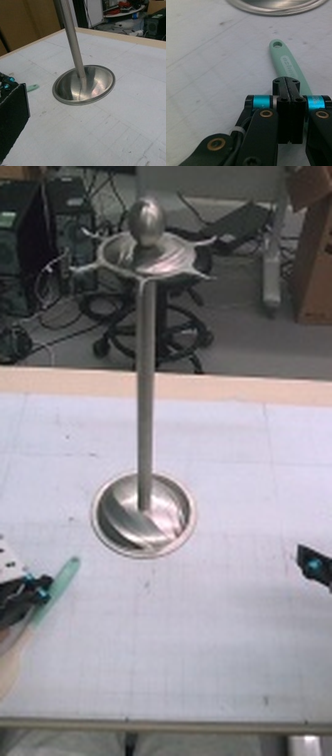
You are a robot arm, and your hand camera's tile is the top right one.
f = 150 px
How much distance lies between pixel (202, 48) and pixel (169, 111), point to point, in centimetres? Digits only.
6.4
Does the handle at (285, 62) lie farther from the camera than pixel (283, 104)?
yes
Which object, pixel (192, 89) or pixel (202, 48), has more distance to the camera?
pixel (202, 48)
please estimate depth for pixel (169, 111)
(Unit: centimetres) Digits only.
12.0
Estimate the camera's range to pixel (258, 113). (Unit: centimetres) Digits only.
6.8
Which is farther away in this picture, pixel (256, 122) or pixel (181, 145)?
pixel (181, 145)
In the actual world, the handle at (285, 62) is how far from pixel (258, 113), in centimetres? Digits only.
6.7
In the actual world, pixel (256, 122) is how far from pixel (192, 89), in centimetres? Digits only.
8.1
